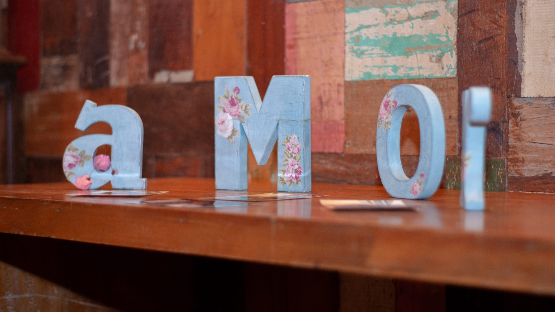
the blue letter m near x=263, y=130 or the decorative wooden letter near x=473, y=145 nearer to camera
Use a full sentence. Looking at the blue letter m near x=263, y=130 and the decorative wooden letter near x=473, y=145, what sits nearer the lens is the decorative wooden letter.
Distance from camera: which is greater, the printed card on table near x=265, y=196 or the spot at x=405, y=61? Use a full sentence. For the printed card on table near x=265, y=196 versus the spot at x=405, y=61, the deeper object is the spot at x=405, y=61.
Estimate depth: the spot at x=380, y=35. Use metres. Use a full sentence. From the lens, the spot at x=380, y=35 is about 0.912 m away.
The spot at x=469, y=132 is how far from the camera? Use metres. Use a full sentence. The distance between the camera and the spot at x=469, y=132 comes out to 0.669 m.
